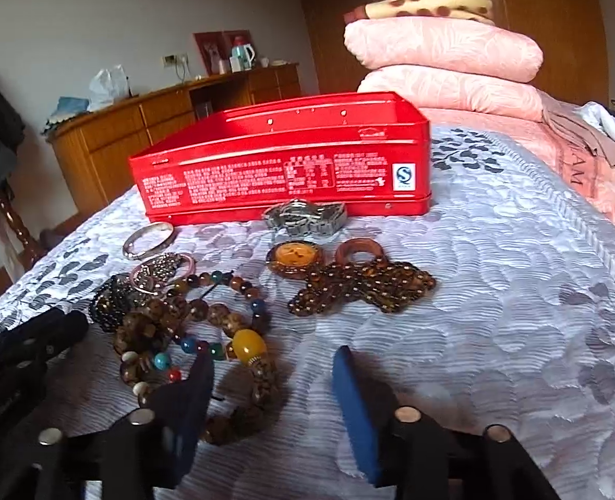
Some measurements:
Which object, point 354,444 or point 103,421, has more distance to the camera?
(A) point 103,421
(B) point 354,444

A

If I'm looking through this camera, how far away is point 300,19?
(A) 341 centimeters
(B) 699 centimeters
(C) 166 centimeters
(D) 81 centimeters

A

What's the z-distance of point 283,110 from the camera?
(A) 41 centimeters
(B) 22 centimeters

A

how far is it point 300,19 to point 354,444
(A) 323 centimeters
(B) 454 centimeters

B

